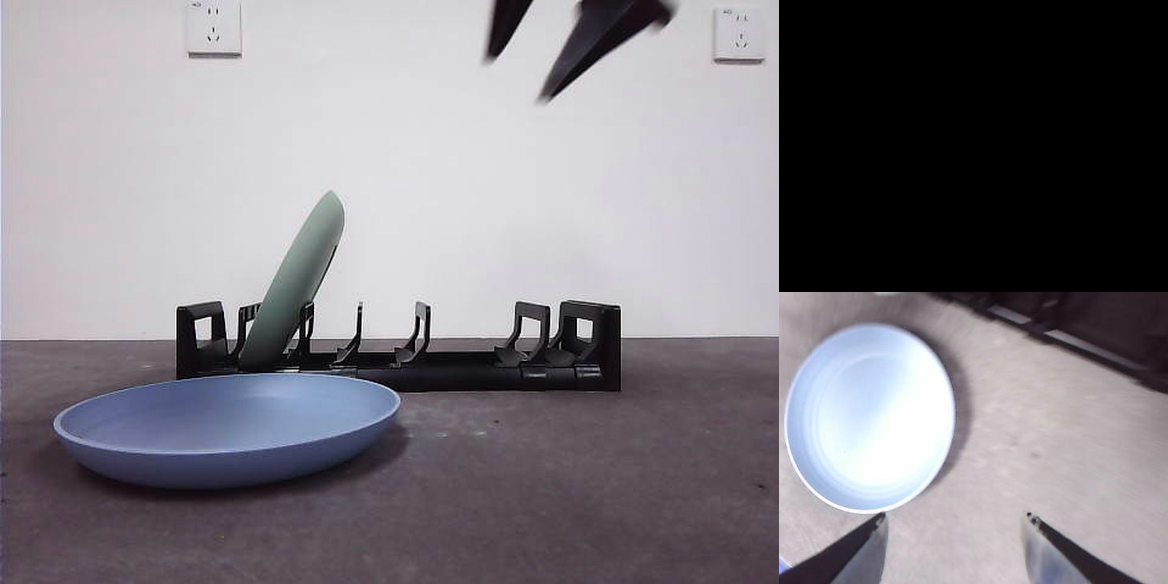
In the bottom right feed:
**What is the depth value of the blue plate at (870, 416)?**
0.405 m

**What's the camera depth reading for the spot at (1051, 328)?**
0.346 m

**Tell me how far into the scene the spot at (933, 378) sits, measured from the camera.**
0.381 m

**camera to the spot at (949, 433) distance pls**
0.370 m

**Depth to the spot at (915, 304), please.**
0.408 m

